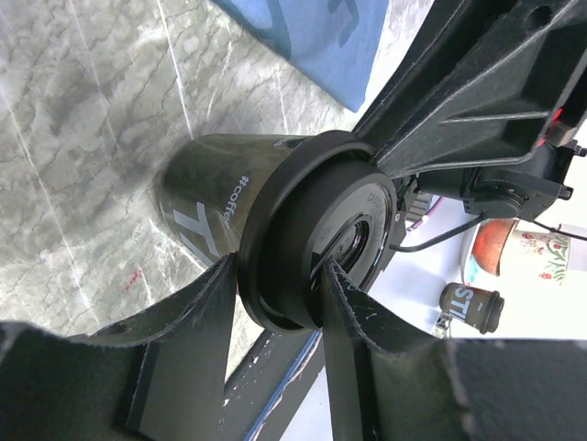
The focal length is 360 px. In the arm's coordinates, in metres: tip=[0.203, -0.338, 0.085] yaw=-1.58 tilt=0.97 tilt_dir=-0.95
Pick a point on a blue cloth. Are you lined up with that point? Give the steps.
Blue cloth: pixel (326, 37)
Spot straight below the gripper: (176, 220)
Gap right in the image ≈ 0.126 m
Gap up in the image ≈ 0.099 m
Image right, in the arm's axes = (cos(yaw), sin(yaw)) = (cos(-1.58), sin(-1.58)) = (-0.009, -1.000)
Image up, in the arm's axes = (-sin(yaw), cos(yaw)) = (1.000, -0.009)
Move = gap right * image right + gap up * image up = 0.126 * (-0.009, -1.000) + 0.099 * (1.000, -0.009) = (0.098, -0.127) m
Target = tip + move = (0.203, -0.338) + (0.098, -0.127) = (0.301, -0.465) m
Length of the move = sqrt(0.098^2 + (-0.127)^2) = 0.160 m
Lined up (within 0.02 m)? 0.160 >= 0.02, so no
